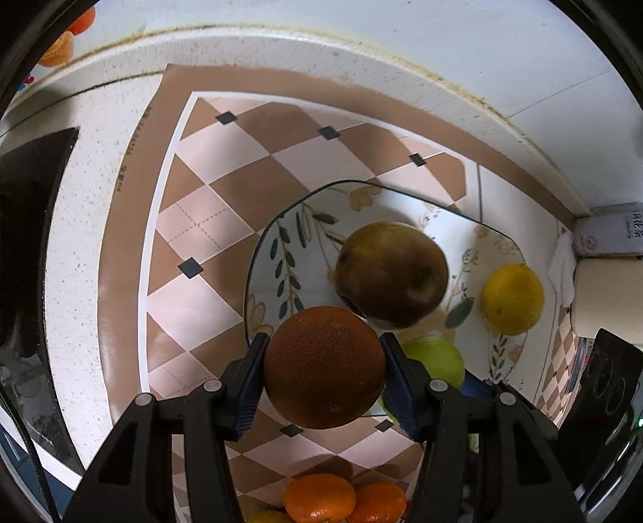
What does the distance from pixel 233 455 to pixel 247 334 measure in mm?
125

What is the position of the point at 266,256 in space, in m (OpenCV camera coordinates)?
(-0.033, -0.009, 0.140)

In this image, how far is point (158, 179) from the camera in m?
0.14

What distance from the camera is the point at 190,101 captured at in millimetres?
147

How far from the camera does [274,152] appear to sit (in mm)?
165

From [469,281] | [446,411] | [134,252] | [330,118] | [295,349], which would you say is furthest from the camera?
[469,281]

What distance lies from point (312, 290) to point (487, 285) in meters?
0.15

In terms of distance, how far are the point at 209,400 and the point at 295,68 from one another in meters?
0.24

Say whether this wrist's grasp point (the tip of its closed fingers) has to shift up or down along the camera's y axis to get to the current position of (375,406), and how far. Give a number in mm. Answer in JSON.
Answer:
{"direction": "down", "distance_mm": 77}

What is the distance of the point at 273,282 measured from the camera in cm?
14.8

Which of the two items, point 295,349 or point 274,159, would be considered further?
point 274,159

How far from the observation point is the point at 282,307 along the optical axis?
0.15 meters

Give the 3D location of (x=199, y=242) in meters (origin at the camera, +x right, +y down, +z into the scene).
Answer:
(-0.085, -0.021, 0.154)

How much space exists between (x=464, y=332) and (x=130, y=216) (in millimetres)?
297

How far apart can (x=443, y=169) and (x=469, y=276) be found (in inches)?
4.07

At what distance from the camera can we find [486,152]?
0.709 ft

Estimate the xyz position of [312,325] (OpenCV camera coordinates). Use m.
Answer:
(-0.004, 0.020, 0.092)

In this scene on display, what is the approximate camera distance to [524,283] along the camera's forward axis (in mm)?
145

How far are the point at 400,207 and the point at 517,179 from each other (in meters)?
0.23

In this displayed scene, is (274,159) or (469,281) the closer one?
(274,159)

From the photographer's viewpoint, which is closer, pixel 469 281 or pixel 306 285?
pixel 306 285

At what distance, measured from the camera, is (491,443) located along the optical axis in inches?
1.94

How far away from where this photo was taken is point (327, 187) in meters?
0.14

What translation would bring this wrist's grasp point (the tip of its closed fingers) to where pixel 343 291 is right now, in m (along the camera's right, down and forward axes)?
(0.012, -0.024, 0.005)

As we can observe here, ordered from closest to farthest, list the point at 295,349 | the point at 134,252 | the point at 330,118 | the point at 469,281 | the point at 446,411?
the point at 446,411 < the point at 295,349 < the point at 134,252 < the point at 330,118 < the point at 469,281

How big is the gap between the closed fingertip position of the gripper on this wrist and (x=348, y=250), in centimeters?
4.9

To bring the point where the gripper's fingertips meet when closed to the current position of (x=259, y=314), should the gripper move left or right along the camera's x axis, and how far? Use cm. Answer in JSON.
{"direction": "left", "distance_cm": 3.7}
